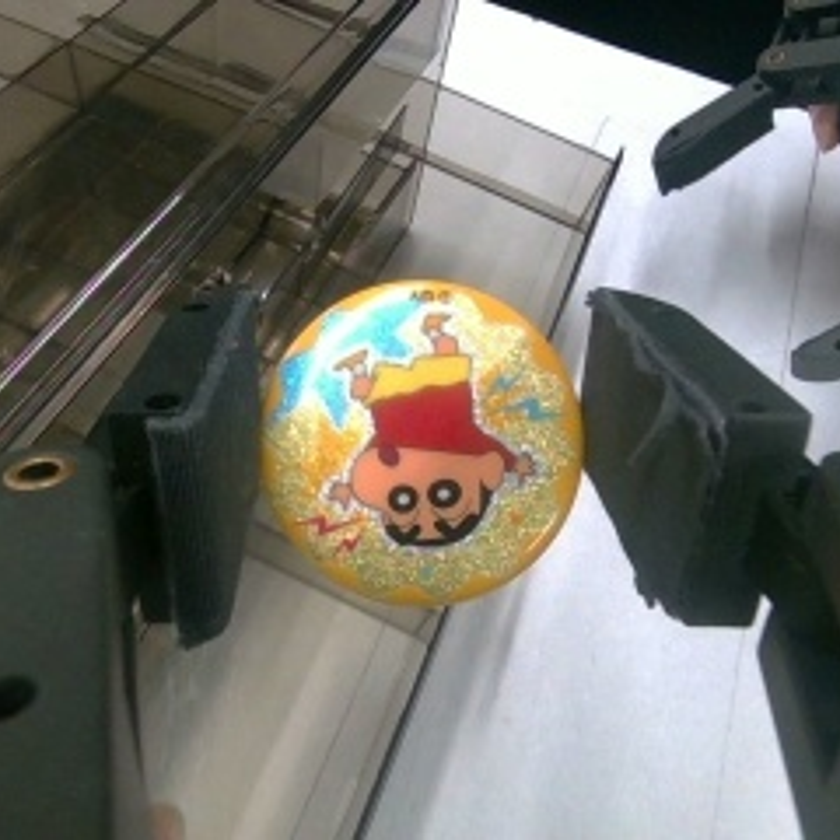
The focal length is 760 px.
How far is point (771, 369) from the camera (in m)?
0.269
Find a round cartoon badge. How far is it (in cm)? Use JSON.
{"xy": [418, 411], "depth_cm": 9.1}
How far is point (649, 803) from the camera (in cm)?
18.5
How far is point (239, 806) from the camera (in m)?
0.173
